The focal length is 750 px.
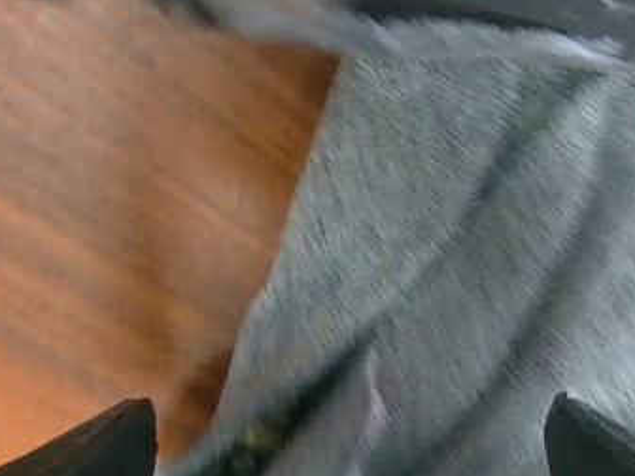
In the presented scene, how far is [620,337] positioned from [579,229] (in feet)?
0.09

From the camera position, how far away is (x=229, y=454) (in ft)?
0.53

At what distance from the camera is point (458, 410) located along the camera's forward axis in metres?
0.15

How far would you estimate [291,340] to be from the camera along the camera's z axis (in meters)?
0.15

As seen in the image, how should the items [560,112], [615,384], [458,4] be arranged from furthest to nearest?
[615,384], [560,112], [458,4]

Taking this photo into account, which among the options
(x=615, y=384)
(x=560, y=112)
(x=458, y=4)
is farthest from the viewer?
(x=615, y=384)

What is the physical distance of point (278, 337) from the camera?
0.486 feet

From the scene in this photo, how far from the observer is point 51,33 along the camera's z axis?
0.449ft

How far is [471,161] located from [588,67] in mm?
25

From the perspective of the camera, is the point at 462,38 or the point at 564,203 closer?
the point at 462,38

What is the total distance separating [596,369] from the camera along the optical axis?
146 mm

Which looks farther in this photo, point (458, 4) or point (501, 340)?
point (501, 340)

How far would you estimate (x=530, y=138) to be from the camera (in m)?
0.13

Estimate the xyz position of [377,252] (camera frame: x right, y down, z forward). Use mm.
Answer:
(11, 3, 139)

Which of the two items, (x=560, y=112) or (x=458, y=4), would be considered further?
(x=560, y=112)

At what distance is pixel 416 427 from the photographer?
148 millimetres

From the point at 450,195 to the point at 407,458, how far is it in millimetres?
56

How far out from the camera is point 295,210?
140mm

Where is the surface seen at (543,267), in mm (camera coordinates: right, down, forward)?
(42, 5, 136)

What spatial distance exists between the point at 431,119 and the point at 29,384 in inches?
4.17

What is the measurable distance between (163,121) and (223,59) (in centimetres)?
1.6

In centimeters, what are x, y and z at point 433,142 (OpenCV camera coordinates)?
(2.0, -1.6, 13.0)

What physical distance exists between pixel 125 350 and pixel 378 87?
3.11 inches
